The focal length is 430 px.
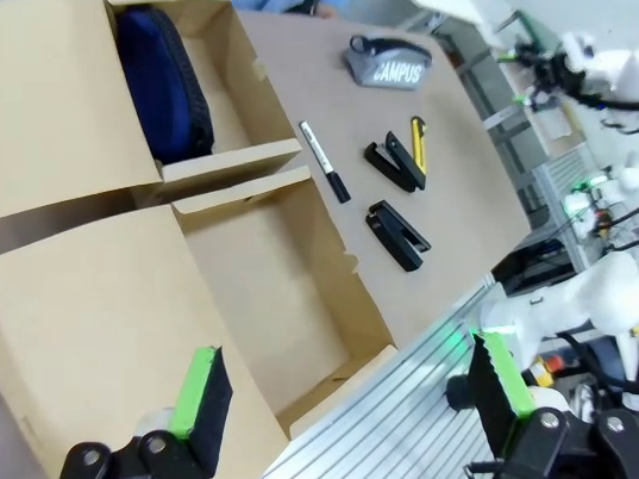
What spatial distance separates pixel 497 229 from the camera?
0.928 metres

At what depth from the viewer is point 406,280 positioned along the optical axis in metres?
0.672

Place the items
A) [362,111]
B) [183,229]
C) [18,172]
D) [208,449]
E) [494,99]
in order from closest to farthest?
[208,449] < [18,172] < [183,229] < [362,111] < [494,99]

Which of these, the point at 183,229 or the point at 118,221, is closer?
the point at 118,221

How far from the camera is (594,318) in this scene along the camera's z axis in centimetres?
78.1

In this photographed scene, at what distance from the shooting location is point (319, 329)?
1.765ft

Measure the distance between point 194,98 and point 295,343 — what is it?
0.996 ft

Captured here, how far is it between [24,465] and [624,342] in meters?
2.131

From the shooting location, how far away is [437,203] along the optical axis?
801 mm

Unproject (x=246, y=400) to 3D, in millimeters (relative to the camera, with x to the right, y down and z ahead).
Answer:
(-62, 137, 347)

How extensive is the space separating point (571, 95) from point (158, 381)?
882mm

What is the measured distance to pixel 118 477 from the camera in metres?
0.084

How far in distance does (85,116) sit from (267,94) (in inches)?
9.49

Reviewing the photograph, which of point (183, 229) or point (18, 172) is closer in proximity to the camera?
point (18, 172)

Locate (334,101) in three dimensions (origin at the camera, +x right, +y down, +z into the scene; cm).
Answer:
(2.6, -23.4, 71.1)

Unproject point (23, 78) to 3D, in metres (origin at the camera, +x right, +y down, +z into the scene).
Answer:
(-0.265, -0.144, 0.302)

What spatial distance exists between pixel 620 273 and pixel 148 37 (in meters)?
0.939

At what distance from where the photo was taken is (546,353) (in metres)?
1.003

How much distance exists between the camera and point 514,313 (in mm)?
943

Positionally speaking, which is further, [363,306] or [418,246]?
[418,246]

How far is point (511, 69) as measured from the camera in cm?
173.5

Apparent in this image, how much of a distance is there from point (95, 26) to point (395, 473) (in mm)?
820

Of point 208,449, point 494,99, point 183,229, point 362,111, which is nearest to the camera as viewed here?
point 208,449
